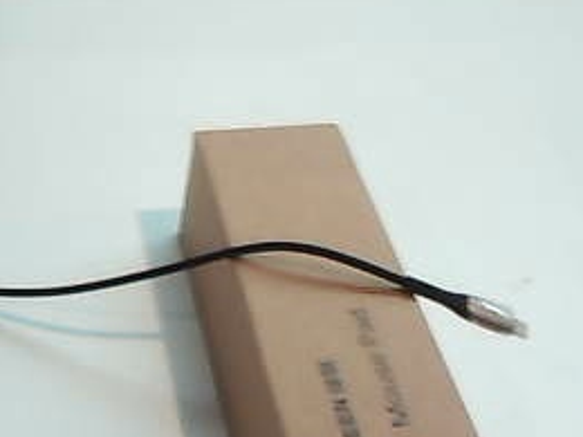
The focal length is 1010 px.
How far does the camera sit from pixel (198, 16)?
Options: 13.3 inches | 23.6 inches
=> 23.6 inches
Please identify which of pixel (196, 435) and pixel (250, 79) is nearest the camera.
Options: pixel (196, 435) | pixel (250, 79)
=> pixel (196, 435)
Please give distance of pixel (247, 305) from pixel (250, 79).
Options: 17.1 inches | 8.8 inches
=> 8.8 inches
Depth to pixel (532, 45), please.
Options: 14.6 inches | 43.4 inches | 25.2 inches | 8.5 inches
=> 25.2 inches
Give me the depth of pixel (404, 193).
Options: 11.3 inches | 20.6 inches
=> 20.6 inches
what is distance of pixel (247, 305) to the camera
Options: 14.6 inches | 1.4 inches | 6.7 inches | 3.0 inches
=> 14.6 inches
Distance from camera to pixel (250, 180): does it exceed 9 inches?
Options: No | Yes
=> Yes
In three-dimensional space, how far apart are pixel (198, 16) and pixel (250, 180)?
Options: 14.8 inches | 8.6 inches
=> 8.6 inches
